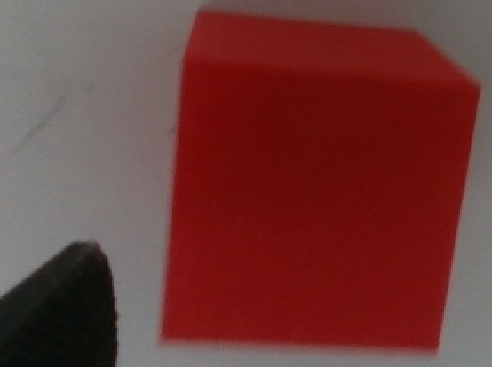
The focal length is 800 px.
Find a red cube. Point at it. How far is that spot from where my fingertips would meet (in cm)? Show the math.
Where the fingertips would meet: at (355, 308), depth ≈ 11.9 cm
Red cube: at (327, 107), depth ≈ 12.9 cm
Forward = object depth − fingertip depth = 12.9 − 11.9 = 1.0 cm
Right of the fingertips ≈ -0.4 cm
Down from the fingertips ≈ -3.0 cm
Distance = √(forward² + right² + down²) = √(1.0² + (-0.4)² + (-3.0)²) = 3.2 cm
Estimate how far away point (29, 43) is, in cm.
16.7
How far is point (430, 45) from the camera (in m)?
0.170
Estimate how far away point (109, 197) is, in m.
0.177
